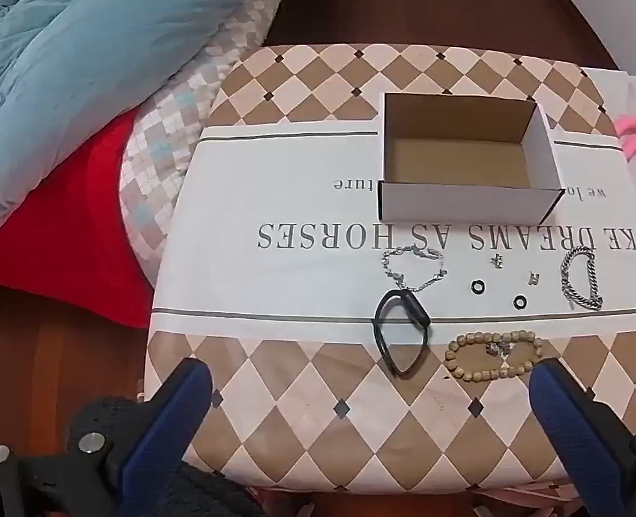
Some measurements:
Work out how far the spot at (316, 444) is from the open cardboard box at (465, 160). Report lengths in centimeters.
33.9 cm

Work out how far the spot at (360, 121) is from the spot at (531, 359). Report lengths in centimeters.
33.4 cm

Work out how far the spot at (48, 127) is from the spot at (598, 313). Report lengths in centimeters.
65.6 cm

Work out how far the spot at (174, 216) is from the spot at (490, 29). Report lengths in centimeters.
135.8 cm

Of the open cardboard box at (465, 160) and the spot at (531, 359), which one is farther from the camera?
the open cardboard box at (465, 160)

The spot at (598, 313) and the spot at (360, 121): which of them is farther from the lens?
the spot at (360, 121)

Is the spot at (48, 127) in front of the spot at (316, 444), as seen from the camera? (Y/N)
N

